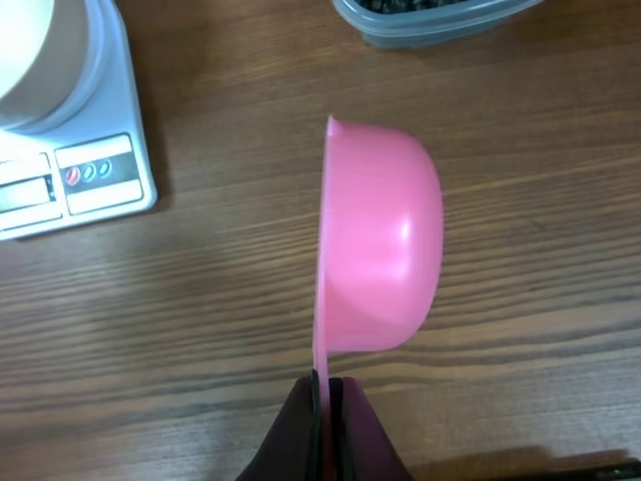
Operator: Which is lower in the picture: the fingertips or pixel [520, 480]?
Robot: Pixel [520, 480]
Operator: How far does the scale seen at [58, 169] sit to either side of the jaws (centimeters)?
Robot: Left by 22.3 cm
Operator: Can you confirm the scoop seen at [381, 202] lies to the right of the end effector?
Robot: Yes
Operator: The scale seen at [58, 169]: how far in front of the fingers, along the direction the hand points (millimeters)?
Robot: 271 mm
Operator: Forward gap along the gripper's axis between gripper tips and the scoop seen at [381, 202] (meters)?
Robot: 0.020 m
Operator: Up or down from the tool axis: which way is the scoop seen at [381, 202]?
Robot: Up
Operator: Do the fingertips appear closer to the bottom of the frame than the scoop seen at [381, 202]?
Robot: Yes
